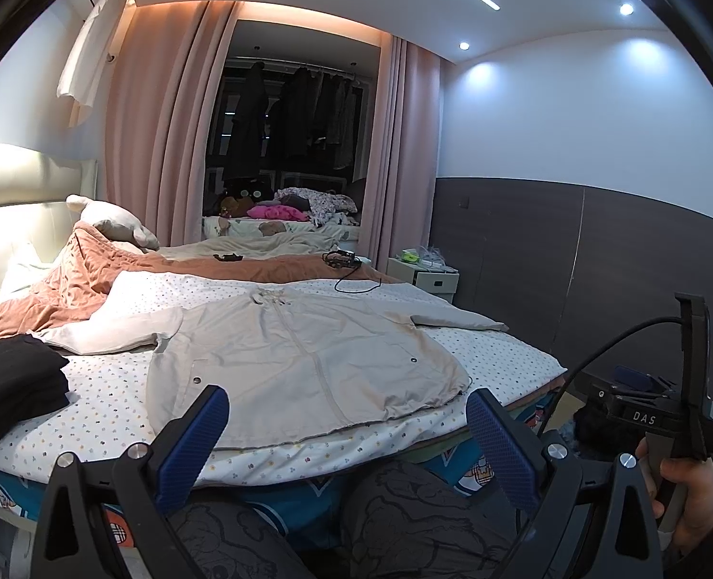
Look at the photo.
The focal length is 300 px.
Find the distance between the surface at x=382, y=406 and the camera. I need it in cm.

I'd say 39.7 centimeters.

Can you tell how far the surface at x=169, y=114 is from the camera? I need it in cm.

Looks like 134.1 centimeters.

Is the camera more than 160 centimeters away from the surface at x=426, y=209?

Yes

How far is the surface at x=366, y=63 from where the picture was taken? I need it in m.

The camera is 2.208 meters from the surface at x=366, y=63.

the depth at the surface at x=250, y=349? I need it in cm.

50.7 centimeters or so.

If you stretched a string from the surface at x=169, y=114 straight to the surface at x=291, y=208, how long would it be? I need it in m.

I'd say 1.144 meters.

